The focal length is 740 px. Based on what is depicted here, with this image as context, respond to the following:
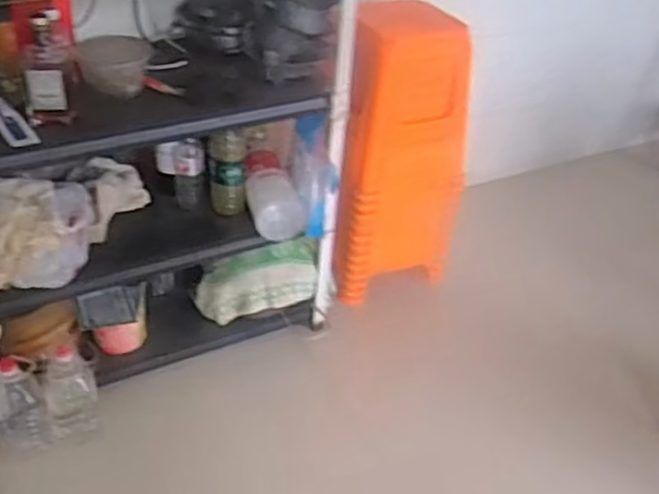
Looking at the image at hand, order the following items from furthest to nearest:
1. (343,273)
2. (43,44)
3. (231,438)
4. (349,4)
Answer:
1. (343,273)
2. (231,438)
3. (349,4)
4. (43,44)

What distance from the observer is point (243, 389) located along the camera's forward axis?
2.051 meters

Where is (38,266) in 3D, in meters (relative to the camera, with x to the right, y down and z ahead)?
(-0.636, 0.043, 1.573)

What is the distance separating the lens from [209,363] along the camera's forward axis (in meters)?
2.002

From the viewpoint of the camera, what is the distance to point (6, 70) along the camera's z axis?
1.542m

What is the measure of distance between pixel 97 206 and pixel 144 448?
64.6 centimetres

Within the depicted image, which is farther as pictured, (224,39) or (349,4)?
(224,39)

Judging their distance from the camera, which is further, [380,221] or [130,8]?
[380,221]

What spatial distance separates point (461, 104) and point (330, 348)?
798mm

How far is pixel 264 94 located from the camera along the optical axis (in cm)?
173.2

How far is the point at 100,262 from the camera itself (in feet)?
5.819

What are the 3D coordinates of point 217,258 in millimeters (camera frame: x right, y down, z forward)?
(-286, 30, 1871)

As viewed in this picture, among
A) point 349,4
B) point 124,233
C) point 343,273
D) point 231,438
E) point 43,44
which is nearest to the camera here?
point 43,44

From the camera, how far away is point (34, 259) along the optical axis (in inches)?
61.58

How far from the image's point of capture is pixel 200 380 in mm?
1990

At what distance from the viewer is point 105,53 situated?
5.435 ft

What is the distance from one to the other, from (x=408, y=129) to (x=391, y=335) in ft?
2.149

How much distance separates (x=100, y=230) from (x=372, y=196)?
0.805 metres

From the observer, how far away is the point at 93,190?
1.797 metres

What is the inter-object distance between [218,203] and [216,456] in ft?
2.307

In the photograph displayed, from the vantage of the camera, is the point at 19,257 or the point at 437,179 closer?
the point at 19,257

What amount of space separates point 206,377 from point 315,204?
0.568m

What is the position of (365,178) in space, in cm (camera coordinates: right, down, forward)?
(10.4, -20.2, 216.6)
